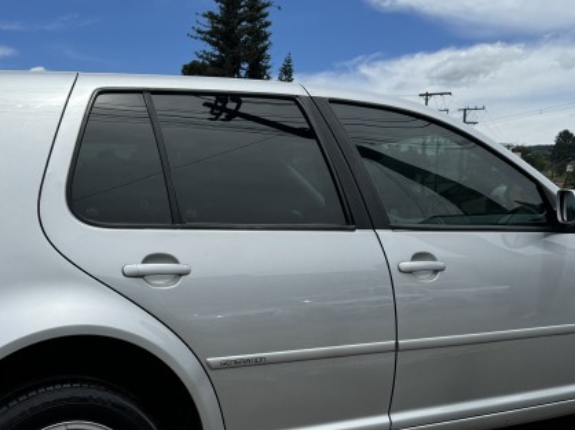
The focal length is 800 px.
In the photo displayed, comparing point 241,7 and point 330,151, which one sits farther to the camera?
point 241,7

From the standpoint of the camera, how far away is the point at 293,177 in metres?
3.04

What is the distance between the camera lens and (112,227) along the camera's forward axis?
2542 millimetres

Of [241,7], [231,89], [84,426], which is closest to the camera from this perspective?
[84,426]

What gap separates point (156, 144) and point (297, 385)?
0.98 meters

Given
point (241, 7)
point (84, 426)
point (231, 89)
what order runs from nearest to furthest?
point (84, 426), point (231, 89), point (241, 7)

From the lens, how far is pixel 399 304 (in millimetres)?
3024

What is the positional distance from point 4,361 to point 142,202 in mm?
689

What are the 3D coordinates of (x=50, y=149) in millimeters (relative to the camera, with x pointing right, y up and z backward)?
(-763, 213, -2558)

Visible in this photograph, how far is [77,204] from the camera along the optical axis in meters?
2.52

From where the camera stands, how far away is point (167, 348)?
2.50m

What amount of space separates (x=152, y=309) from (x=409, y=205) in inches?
48.1

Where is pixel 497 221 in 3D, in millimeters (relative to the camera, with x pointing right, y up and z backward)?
(882, -34, -3497)

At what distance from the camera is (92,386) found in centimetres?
241

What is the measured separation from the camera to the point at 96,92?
2758mm

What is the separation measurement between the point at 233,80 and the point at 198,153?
1.31 ft

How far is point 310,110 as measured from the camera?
320 cm

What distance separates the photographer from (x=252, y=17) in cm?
4917

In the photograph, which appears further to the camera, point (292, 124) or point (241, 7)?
point (241, 7)

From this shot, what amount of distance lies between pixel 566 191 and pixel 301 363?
153cm

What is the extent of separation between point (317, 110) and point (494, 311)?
108cm

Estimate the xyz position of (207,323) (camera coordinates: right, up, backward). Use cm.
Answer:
(-26, -35, -259)

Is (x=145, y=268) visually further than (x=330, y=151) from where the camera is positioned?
No
